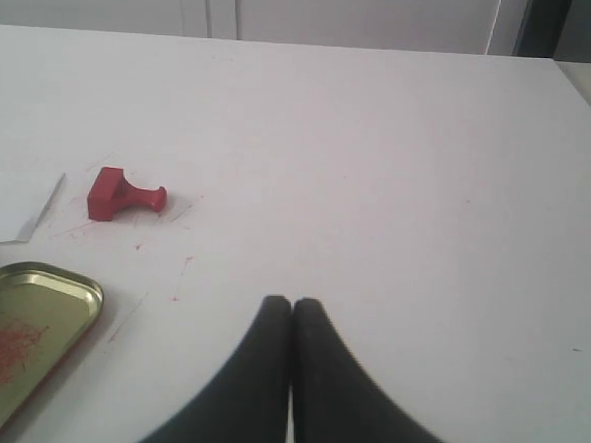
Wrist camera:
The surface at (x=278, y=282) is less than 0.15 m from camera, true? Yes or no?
No
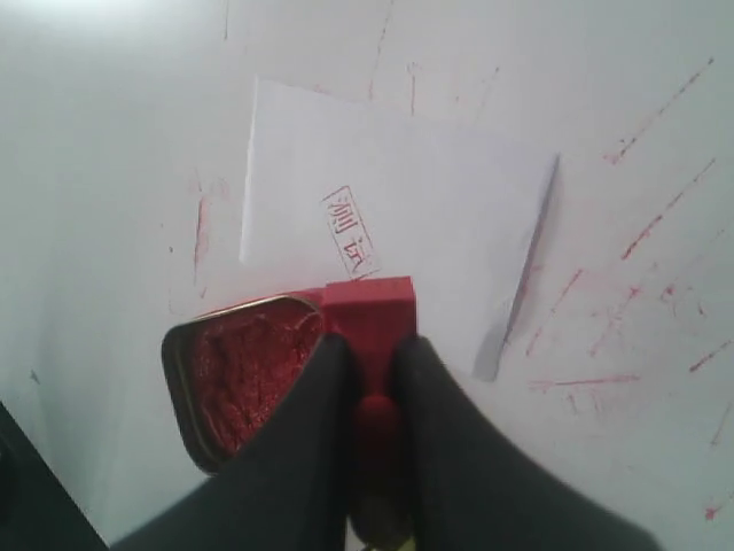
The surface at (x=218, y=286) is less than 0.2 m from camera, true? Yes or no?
No
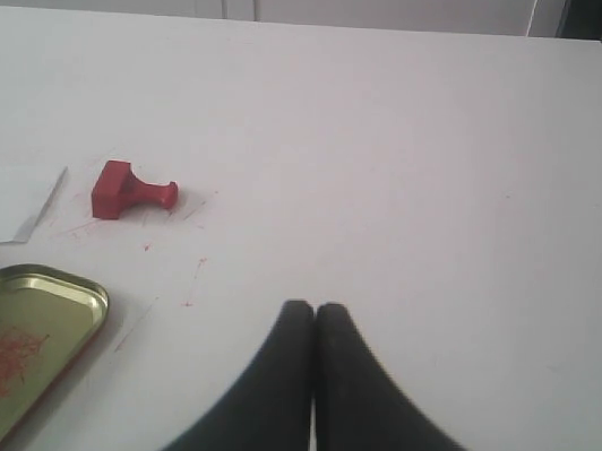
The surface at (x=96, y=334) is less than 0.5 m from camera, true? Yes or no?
Yes
